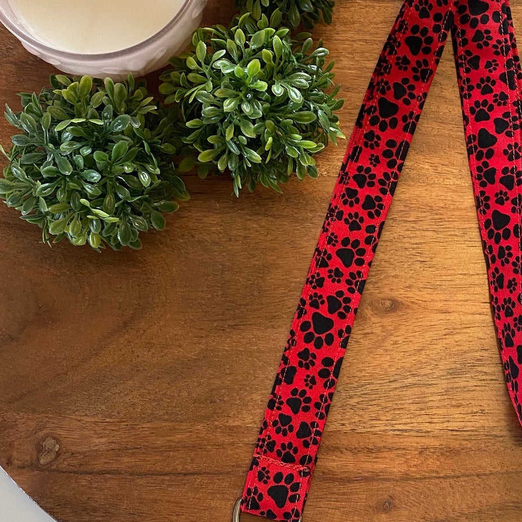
The green faux plant at (91, 163) width?
Looks like 8.3 cm.
Depth-wise, the red lanyard with paw print or the candle jar rim: which comes first?
Closer: the candle jar rim
Say how far the green faux plant at (91, 163) is from the candle jar rim at (12, 17).
That's roughly 6.8 cm.
